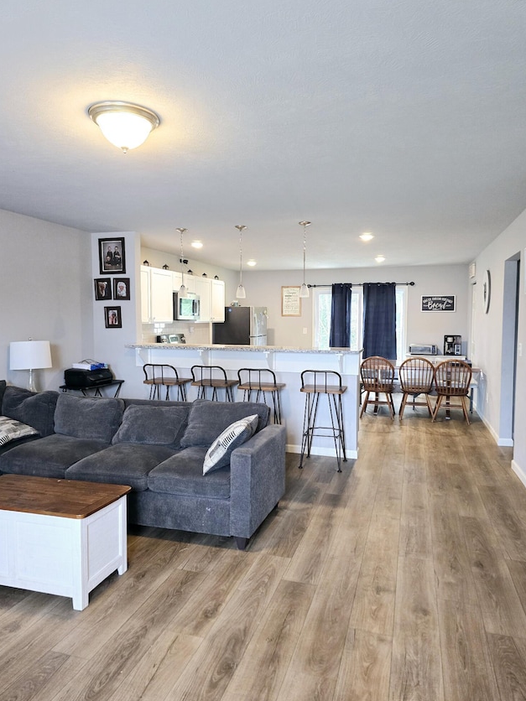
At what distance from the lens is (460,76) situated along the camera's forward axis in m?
1.95

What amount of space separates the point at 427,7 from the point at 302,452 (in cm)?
380

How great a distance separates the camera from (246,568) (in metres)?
2.73

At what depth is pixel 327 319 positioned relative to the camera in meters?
9.51

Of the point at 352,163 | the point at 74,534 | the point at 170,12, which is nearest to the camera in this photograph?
the point at 170,12

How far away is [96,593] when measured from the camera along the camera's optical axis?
8.12ft

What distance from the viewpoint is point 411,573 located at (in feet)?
8.82

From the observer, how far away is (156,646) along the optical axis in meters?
2.07

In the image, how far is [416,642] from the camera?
6.91 feet

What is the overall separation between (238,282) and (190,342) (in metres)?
2.50

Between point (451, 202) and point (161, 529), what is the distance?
354 centimetres

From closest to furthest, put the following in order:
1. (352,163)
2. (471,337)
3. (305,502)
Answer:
(352,163) → (305,502) → (471,337)

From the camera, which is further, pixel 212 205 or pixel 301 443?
pixel 301 443

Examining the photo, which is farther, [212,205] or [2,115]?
[212,205]

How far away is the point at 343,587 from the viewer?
8.34ft

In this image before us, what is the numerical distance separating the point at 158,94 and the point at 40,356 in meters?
3.13

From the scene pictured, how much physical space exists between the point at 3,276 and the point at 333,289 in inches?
244

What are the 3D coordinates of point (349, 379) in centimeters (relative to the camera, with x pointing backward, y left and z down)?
(-494, -92, 31)

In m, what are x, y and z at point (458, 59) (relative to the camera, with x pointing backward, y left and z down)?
(-1.82, -0.77, -1.14)

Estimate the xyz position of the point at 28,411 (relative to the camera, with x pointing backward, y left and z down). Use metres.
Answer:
(-3.99, 2.00, 0.52)

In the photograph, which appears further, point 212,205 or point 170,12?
point 212,205

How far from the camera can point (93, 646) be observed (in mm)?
2071

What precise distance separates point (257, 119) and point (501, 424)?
14.9 ft
